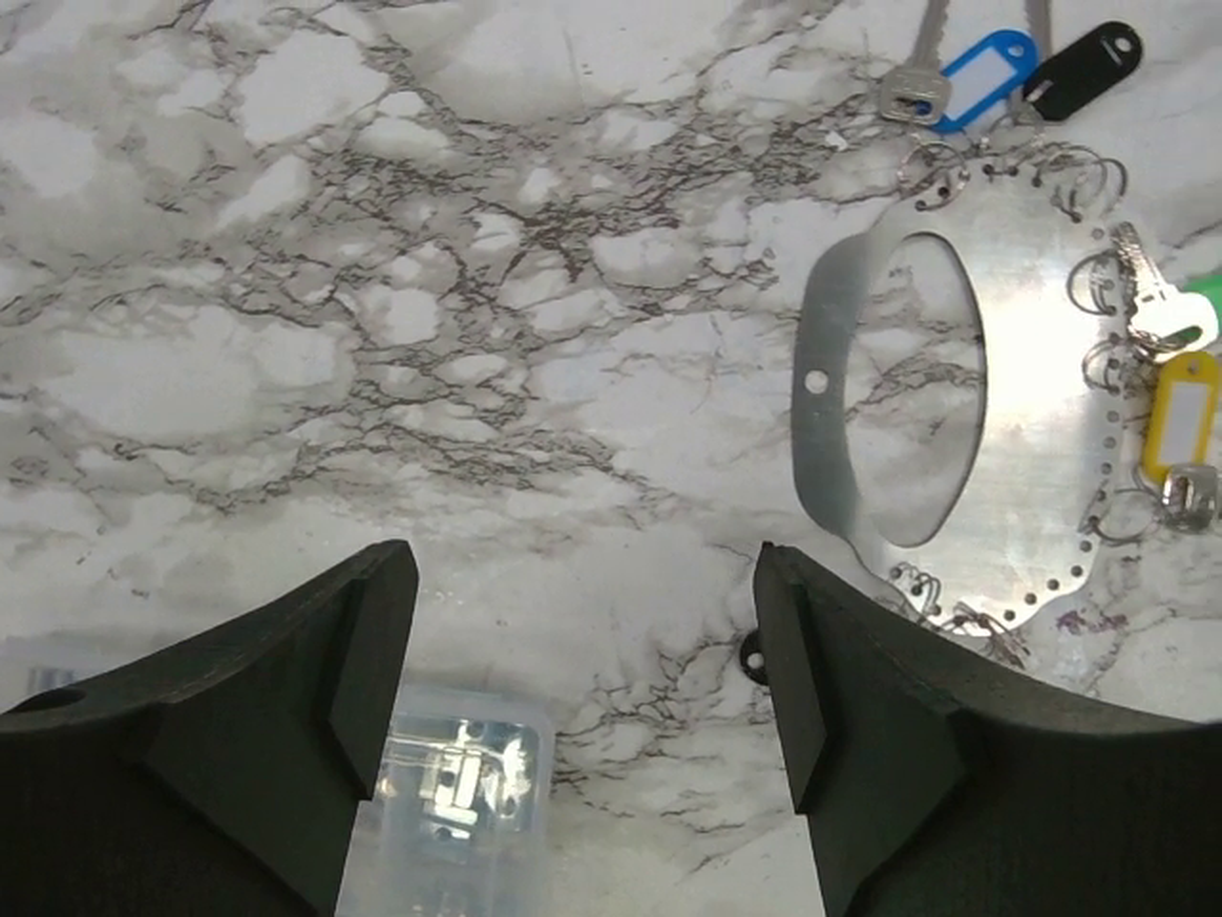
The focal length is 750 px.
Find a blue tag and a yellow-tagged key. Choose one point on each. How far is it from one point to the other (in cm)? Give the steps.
Blue tag: pixel (1007, 56), depth ≈ 27.7 cm
Yellow-tagged key: pixel (1186, 396), depth ≈ 26.7 cm
Offset across the image ≈ 14.1 cm
Depth offset = 27.7 − 26.7 = 1.0 cm
Straight-line distance = √(offset across the image² + depth offset²) = √(14.1² + 1.0²) = 14.1 cm
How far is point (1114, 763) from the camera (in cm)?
4.5
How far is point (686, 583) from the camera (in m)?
0.273
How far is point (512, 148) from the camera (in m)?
0.281
